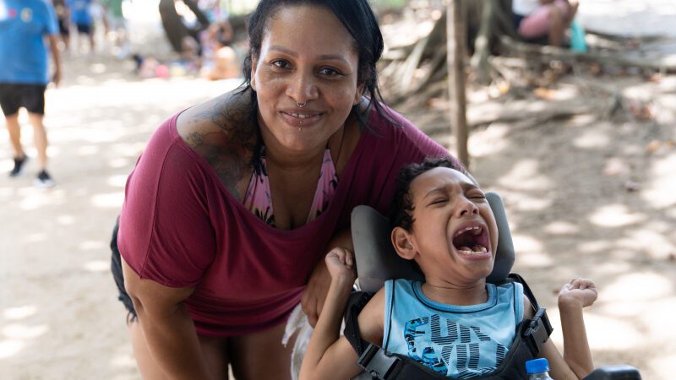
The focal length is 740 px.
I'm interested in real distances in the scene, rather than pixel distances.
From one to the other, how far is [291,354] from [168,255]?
916mm

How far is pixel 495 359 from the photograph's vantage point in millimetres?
2127

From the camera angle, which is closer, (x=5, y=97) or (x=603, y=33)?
(x=5, y=97)

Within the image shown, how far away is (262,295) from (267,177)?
1.65 ft

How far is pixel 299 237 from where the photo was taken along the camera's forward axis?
2.41m

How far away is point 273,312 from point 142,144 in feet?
18.8

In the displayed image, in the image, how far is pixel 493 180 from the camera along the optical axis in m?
5.89

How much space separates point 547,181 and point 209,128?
158 inches

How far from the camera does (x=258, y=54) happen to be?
2.24 m

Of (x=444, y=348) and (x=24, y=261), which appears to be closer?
(x=444, y=348)

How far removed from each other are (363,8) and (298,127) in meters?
0.41

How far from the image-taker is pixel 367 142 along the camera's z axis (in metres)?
2.46

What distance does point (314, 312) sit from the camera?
2.53 metres

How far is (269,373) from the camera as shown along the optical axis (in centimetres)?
301

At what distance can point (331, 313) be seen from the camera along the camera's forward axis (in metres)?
2.26

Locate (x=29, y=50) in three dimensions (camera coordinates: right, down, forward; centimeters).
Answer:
(-284, -129, 684)

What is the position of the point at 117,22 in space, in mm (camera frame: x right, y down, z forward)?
(-4223, -3218, 14219)

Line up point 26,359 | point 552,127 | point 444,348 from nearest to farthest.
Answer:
point 444,348, point 26,359, point 552,127

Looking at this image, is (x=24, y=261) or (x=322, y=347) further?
(x=24, y=261)

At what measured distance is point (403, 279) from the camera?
236 centimetres

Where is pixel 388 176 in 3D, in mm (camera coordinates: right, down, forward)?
(172, -45, 2533)

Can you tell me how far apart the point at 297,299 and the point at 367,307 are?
73 cm

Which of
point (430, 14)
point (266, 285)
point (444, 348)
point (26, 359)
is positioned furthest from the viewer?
point (430, 14)
